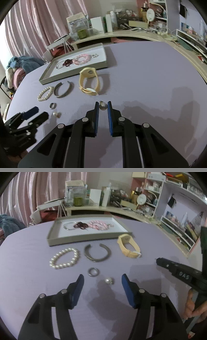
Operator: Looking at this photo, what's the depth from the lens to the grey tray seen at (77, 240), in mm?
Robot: about 224 mm
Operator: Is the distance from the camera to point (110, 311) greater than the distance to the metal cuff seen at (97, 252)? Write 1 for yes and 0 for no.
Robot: 0
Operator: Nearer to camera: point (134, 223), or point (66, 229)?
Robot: point (66, 229)
